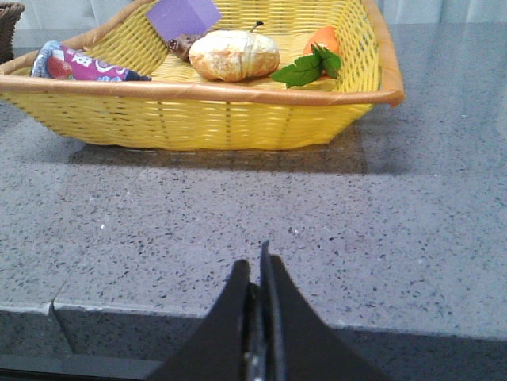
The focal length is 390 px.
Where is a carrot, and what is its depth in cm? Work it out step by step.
Pixel: (325, 37)
Endpoints: (308, 40), (337, 40)
Span in the image = 337 - 308 = 29 px
True span: about 3.1 cm
Depth = focal length * true span / span in the image = 390 * 3.1 / 29 = 41.7 cm
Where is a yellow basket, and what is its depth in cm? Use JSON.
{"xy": [178, 111], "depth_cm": 26.2}
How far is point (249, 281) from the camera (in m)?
0.097
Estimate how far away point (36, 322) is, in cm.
19.5
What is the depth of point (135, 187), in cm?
27.5
